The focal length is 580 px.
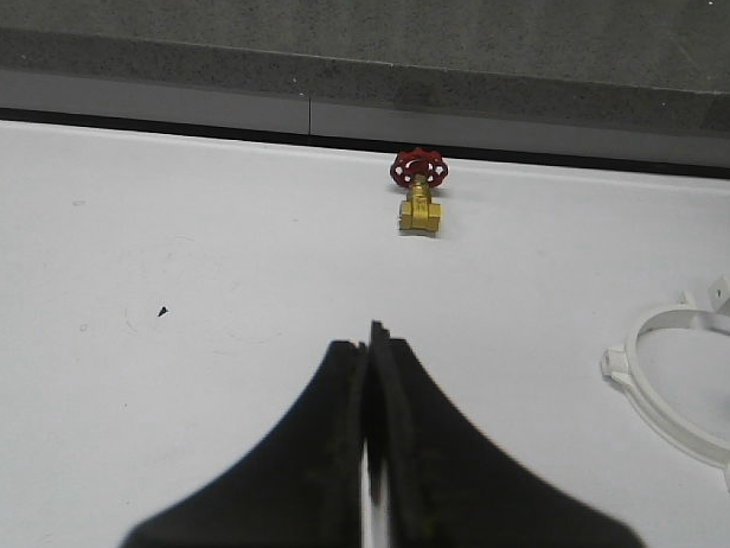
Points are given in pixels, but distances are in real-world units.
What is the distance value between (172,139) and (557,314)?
0.397 metres

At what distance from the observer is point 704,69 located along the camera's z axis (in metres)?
0.558

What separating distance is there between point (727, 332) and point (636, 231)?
11.7 cm

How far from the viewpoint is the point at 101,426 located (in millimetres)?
355

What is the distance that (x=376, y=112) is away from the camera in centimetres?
55.8

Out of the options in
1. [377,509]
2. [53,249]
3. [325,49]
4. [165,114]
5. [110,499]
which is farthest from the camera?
[165,114]

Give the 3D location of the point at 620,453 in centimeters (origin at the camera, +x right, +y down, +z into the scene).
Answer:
(15.8, 11.1, 36.8)

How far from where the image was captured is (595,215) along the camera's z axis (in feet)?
1.769

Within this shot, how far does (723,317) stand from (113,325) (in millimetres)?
451

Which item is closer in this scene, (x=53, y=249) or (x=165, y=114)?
(x=53, y=249)

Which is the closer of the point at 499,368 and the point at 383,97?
the point at 499,368

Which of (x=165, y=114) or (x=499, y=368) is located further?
(x=165, y=114)

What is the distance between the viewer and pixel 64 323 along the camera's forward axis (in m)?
0.406

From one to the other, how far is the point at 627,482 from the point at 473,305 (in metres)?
0.154

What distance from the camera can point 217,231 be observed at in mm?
485

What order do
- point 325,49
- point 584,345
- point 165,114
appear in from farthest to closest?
point 165,114 → point 325,49 → point 584,345

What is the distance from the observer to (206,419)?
1.194 feet

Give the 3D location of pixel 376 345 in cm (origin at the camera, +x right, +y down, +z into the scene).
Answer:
(0.2, 1.5, 12.2)

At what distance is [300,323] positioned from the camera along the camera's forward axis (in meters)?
0.424

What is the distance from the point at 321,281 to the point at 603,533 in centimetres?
39.9

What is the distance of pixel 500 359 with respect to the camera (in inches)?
16.28

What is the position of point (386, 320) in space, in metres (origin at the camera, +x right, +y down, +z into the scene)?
(0.016, 0.035, 0.432)

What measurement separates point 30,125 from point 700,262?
638 millimetres
